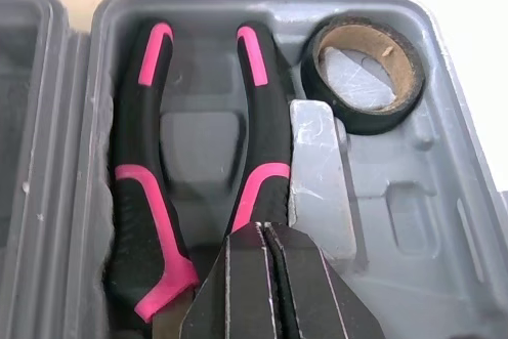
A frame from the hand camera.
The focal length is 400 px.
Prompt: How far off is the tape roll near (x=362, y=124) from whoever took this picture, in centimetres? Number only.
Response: 13.1

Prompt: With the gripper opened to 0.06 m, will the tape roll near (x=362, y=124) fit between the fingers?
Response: yes

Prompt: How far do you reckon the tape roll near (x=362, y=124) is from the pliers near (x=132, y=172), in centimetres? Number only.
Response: 7.5

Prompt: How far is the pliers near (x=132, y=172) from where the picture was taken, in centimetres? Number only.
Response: 11.1

